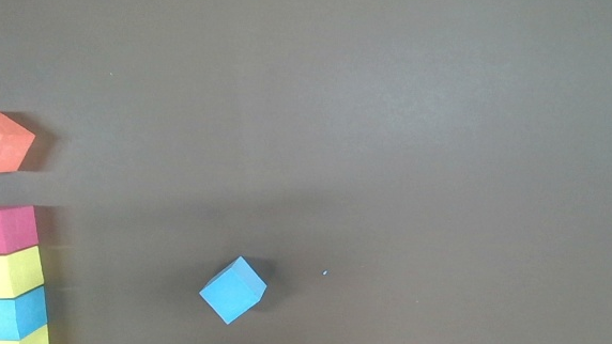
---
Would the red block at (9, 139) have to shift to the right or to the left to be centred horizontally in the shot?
right
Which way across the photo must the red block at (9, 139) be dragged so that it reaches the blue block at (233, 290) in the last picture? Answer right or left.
right
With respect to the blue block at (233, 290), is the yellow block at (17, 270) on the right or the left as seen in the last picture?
left
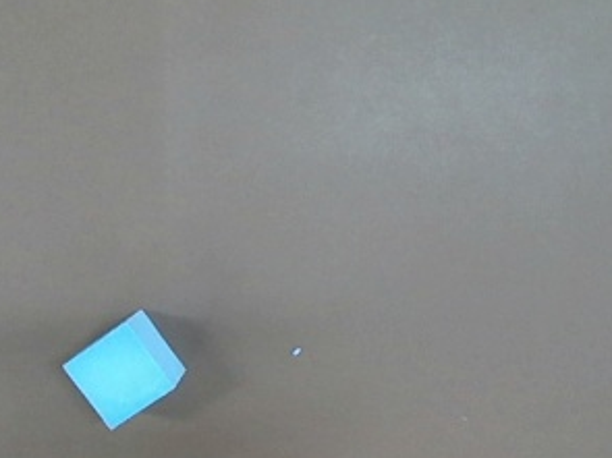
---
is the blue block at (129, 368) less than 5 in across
yes
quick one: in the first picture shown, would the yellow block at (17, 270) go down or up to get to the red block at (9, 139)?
up
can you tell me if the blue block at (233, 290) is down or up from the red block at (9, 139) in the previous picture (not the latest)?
down
